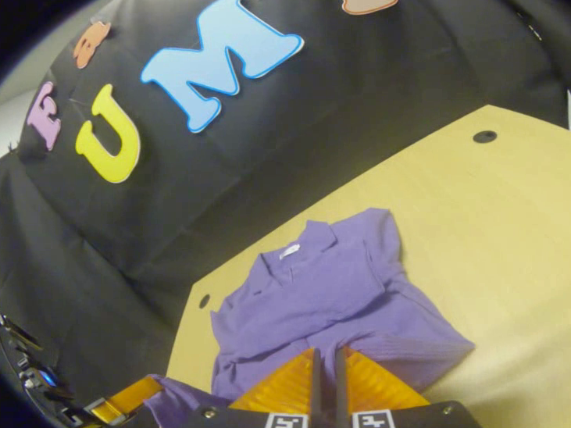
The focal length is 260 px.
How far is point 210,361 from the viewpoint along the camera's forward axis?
0.423 meters

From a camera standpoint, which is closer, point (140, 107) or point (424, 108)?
point (424, 108)

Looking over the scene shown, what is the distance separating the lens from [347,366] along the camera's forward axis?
0.099 m

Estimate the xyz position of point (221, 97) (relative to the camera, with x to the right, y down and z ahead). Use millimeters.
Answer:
(-151, -293, 491)

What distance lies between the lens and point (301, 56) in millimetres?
412

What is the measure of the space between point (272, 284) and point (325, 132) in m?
0.368

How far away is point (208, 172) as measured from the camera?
61.1cm

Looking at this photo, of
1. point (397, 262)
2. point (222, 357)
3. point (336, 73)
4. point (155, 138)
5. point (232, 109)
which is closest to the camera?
point (397, 262)

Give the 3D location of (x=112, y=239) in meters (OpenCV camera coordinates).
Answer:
(-0.705, 0.090, 0.829)

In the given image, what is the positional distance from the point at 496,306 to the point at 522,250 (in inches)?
3.08

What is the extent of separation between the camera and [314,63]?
0.420 metres

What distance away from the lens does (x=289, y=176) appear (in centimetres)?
58.8

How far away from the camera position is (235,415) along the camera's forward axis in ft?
0.192

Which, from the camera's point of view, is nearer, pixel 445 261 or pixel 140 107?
pixel 445 261

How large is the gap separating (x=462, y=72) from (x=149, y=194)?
2.944 feet

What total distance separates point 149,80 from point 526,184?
0.793 meters

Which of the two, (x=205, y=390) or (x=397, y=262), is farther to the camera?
(x=205, y=390)

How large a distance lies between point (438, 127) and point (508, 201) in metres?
0.328

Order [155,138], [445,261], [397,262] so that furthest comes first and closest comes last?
[155,138] → [397,262] → [445,261]

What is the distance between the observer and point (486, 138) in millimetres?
331

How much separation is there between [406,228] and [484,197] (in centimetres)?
12.6

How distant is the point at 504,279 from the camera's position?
0.171 meters

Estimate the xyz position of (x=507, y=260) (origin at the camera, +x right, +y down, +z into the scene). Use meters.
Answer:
(0.228, 0.050, 0.181)
